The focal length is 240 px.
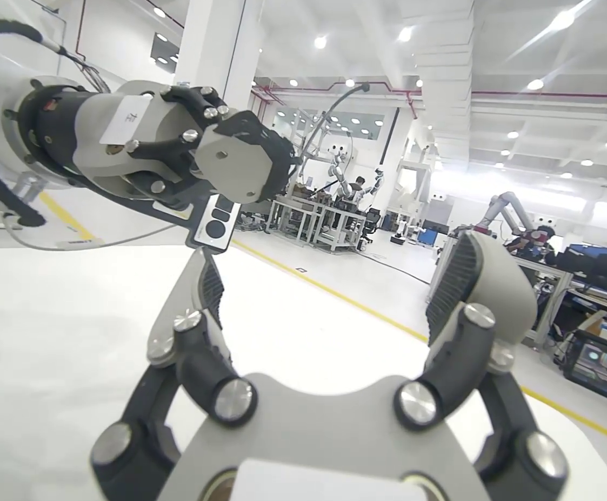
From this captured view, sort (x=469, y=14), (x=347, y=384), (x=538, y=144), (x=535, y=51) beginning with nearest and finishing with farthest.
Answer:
(x=347, y=384) → (x=469, y=14) → (x=535, y=51) → (x=538, y=144)

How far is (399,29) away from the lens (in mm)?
3561

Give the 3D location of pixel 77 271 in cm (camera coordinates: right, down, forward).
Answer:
(-41.7, 3.5, 50.3)

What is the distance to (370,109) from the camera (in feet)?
20.264

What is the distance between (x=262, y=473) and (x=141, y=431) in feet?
0.122

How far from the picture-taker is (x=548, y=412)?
44.5cm

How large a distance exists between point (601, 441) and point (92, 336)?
266.8 centimetres

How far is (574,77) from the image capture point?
3.297 metres

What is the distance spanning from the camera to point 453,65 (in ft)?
11.309

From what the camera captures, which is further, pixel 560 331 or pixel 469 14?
pixel 469 14

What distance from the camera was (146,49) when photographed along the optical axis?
18.679 ft

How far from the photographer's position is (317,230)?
4.126 metres

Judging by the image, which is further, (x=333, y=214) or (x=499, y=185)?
(x=499, y=185)

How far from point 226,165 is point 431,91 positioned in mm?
5604

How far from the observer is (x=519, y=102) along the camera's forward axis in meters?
4.156

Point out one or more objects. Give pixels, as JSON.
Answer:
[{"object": "zip tie", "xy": [334, 105]}]

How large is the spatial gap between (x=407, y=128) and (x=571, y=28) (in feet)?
10.933

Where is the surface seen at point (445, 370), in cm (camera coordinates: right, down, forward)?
(3.8, 3.2, 6.3)
